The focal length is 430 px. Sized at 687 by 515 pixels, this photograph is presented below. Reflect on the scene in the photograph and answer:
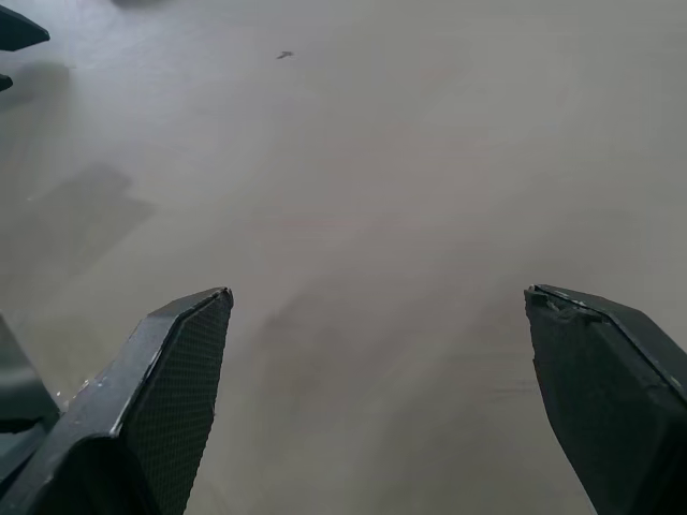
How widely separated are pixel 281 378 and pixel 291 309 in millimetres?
22

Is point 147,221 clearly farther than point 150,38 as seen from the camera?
No

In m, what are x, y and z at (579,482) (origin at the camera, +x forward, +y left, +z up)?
(0.077, -0.045, -0.041)

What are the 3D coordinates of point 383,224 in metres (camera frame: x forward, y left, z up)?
(0.142, -0.015, 0.011)

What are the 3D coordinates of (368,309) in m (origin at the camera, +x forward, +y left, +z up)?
(0.124, -0.009, -0.015)

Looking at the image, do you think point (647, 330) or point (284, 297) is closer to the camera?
point (647, 330)

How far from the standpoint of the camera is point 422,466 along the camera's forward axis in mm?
88

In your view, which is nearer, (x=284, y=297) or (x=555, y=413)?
(x=555, y=413)

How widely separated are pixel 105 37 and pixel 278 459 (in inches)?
12.08

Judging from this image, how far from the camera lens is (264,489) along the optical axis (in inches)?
3.58

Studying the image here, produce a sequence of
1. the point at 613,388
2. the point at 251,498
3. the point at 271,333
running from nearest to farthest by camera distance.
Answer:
1. the point at 613,388
2. the point at 251,498
3. the point at 271,333

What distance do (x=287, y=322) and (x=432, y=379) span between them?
45mm

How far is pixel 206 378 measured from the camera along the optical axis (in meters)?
0.083

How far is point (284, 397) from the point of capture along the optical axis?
0.360 feet

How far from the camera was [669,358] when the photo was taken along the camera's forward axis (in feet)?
0.203

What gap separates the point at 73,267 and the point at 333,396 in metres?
0.120

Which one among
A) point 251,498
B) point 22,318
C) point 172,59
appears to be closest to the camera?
point 251,498

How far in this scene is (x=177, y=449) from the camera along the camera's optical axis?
2.65 inches

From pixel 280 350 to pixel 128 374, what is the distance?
60mm

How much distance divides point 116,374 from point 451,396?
0.072m

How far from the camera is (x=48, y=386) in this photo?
0.135m

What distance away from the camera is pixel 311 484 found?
3.63 inches

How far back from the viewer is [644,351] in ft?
0.208
